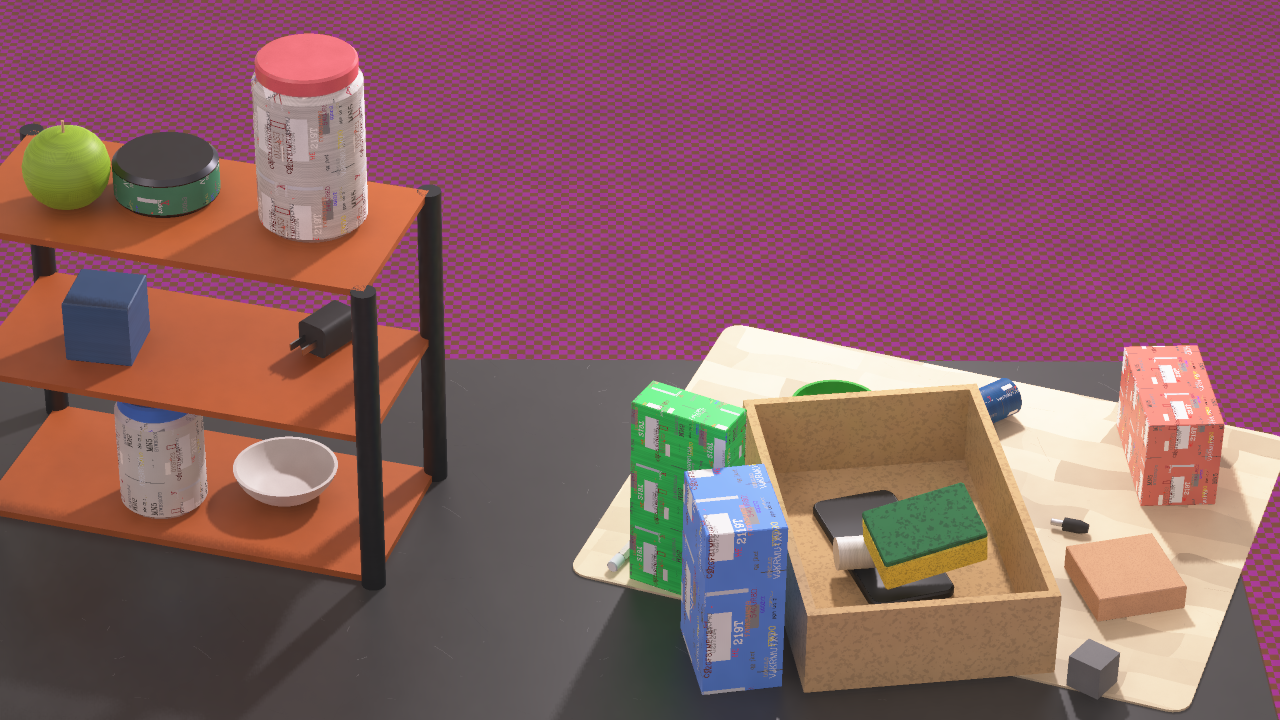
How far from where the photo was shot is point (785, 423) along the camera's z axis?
3.009 m

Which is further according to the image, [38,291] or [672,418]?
[38,291]

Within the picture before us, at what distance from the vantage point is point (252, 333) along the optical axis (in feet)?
9.697

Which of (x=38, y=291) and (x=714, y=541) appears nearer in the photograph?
(x=714, y=541)

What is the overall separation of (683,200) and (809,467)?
2.041 m

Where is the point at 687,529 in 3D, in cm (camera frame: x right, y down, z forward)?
(3.7, 13.2, 278.7)

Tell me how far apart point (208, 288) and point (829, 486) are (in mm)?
1978

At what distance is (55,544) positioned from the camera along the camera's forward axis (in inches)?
116.06

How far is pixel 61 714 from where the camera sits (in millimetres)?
2763

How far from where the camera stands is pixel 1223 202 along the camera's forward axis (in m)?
5.064

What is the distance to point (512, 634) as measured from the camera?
9.362ft

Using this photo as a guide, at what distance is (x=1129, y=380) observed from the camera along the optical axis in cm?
304.2

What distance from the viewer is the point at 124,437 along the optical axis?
2.929 m

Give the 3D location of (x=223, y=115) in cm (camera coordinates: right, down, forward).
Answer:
(-60.9, -35.7, 524.1)

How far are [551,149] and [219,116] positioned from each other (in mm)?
495

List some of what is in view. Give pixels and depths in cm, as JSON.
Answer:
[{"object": "can", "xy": [166, 174], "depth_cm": 283.1}]

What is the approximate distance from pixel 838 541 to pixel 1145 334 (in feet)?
6.412

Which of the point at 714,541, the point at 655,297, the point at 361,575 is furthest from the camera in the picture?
the point at 655,297
